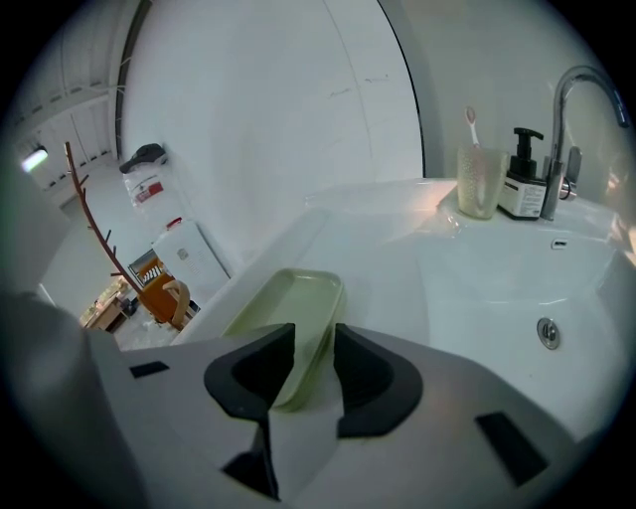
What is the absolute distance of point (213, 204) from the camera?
1.925 feet

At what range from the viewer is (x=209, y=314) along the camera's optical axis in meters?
0.14

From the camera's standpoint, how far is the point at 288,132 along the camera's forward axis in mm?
291

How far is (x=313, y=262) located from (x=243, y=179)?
41.7 cm

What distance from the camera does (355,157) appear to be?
272mm

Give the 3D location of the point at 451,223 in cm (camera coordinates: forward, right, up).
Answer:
(18.8, 21.3, 4.7)

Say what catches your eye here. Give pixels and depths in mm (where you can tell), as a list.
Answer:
- pale green soap dish [287, 311]: 138 mm
- toothbrush [479, 179]
- dark pump bottle [522, 185]
- chrome tap [558, 121]

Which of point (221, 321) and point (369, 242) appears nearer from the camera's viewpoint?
point (221, 321)

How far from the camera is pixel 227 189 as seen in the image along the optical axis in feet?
1.61

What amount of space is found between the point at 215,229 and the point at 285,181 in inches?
22.63

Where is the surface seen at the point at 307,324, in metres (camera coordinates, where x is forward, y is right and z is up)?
(0.125, -0.009, -0.064)

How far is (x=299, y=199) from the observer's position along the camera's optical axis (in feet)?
1.28

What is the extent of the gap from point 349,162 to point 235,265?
85.4cm

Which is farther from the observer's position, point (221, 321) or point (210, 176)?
point (210, 176)

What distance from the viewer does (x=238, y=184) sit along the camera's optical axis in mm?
452

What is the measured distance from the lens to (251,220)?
1.729 ft

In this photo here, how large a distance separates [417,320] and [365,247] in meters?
0.12

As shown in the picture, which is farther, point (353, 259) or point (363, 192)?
point (363, 192)
